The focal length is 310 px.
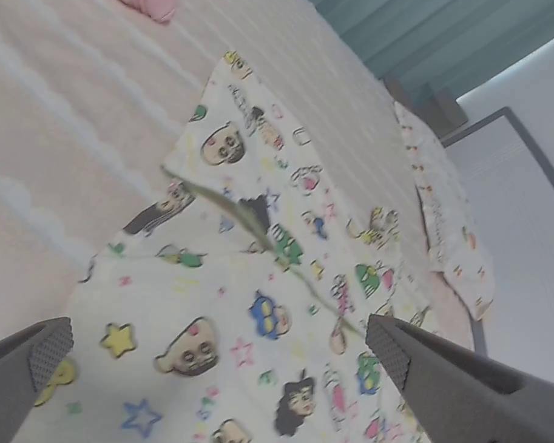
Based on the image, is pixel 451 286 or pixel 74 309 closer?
pixel 74 309

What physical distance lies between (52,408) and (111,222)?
0.123 meters

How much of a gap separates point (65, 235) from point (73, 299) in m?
0.040

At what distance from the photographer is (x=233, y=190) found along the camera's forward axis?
28.5cm

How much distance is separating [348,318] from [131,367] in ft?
0.866

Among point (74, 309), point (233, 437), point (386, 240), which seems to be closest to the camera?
point (74, 309)

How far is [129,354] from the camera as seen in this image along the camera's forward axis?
174mm

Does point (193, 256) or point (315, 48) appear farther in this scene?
point (315, 48)

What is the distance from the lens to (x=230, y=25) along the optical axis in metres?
0.449

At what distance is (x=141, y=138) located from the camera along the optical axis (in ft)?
0.790

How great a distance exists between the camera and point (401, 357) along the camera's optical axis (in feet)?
0.271

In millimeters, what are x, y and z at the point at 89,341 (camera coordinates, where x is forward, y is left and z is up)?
(159, 105, -74)

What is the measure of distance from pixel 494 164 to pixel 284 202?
1.251 m

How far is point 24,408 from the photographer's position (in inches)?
2.51

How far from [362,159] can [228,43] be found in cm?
37.0

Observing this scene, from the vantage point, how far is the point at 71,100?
0.196 m

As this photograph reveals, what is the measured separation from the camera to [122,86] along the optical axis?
0.240m

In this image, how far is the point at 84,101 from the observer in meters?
0.206

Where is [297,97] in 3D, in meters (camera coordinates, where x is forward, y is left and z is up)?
(0.525, -0.041, 0.214)

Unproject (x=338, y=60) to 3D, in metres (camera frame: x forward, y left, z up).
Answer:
(0.909, -0.209, 0.492)

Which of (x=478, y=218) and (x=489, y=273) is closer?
(x=489, y=273)

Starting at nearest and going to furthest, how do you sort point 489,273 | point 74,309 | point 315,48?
point 74,309 < point 315,48 < point 489,273

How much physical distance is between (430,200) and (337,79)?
16.56 inches
